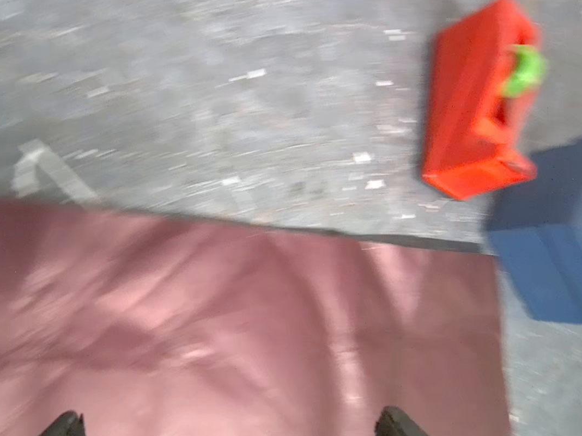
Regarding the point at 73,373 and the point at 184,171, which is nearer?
the point at 73,373

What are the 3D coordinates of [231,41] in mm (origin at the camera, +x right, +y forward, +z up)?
(-43, 253, 114)

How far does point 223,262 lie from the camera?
22.8 cm

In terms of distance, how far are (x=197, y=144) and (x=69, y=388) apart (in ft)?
0.48

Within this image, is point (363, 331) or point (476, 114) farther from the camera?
point (476, 114)

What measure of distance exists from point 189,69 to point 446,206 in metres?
0.27

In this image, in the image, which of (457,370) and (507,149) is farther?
(457,370)

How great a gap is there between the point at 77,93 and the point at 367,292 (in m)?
0.24

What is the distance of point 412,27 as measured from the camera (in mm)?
383

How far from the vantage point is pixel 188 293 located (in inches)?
8.31

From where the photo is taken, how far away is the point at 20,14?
6.82 inches

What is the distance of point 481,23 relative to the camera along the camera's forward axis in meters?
0.36

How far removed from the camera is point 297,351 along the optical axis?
0.834ft

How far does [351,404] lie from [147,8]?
0.29 metres

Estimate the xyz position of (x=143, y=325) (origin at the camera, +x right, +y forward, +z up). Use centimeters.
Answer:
(-8.4, 19.3, -5.6)

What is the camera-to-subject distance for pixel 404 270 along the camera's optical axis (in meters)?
0.33

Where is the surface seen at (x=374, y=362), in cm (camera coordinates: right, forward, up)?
(6.2, 29.8, -10.7)

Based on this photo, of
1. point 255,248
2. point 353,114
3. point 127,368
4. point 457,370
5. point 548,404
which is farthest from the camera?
point 548,404

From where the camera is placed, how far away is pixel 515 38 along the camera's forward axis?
0.36 m

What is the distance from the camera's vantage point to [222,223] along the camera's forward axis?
23.1cm

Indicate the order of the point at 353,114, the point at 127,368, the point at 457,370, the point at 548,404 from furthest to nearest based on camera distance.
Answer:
the point at 548,404
the point at 457,370
the point at 353,114
the point at 127,368

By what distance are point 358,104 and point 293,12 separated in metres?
0.09

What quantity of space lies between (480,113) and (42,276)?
344mm
